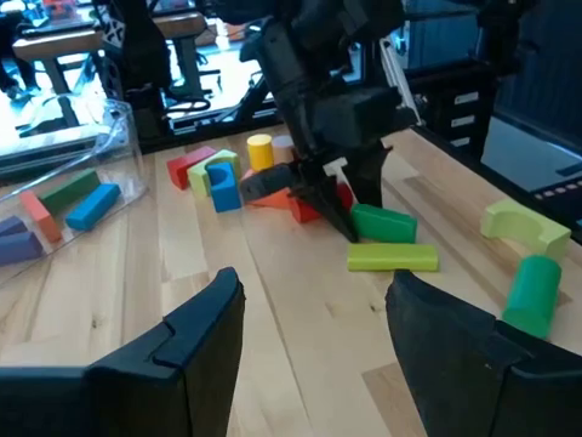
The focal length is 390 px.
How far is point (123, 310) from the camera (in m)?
0.342
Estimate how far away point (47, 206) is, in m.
0.416
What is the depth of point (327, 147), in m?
0.346
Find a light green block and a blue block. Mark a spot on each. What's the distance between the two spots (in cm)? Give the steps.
Light green block: at (514, 223), depth ~ 34.5 cm
Blue block: at (86, 214), depth ~ 44.0 cm
Gap across the image ~ 42.4 cm
Depth gap = 44.0 - 34.5 = 9.5 cm
Distance = sqrt(gap across the image**2 + depth gap**2) = sqrt(42.4**2 + 9.5**2) = 43.5 cm
